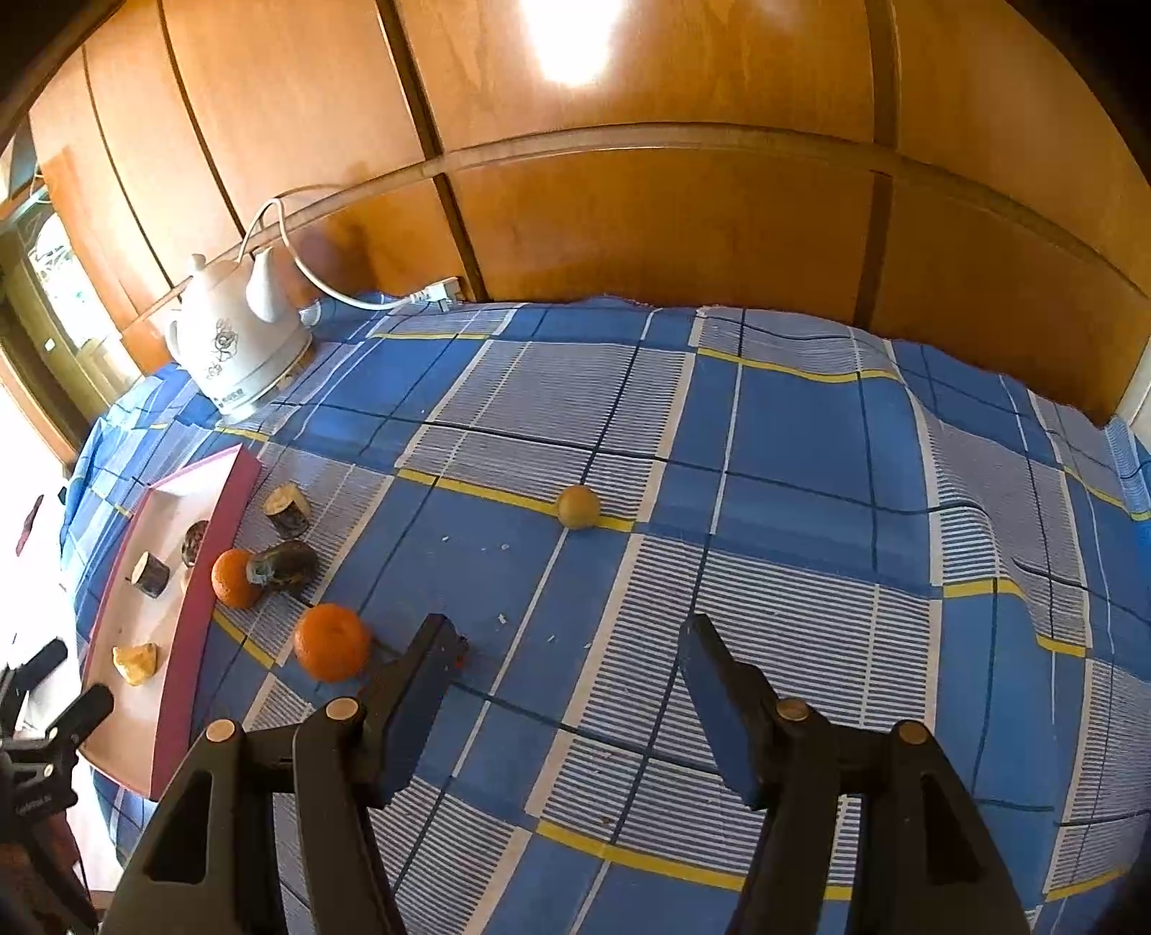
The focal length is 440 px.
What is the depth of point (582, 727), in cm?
17.7
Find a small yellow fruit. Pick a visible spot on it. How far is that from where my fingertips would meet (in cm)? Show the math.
Where the fingertips would meet: at (570, 624), depth ≈ 12.9 cm
Small yellow fruit: at (577, 508), depth ≈ 23.0 cm
Ahead = object depth − fingertip depth = 23.0 − 12.9 = 10.1 cm
Right of the fingertips ≈ 0.4 cm
Down from the fingertips ≈ -3.3 cm
Total distance = √(ahead² + right² + down²) = √(10.1² + 0.4² + (-3.3)²) = 10.6 cm
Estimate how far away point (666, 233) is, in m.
0.32
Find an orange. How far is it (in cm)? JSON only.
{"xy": [333, 641], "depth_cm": 18.8}
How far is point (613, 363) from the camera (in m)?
0.32
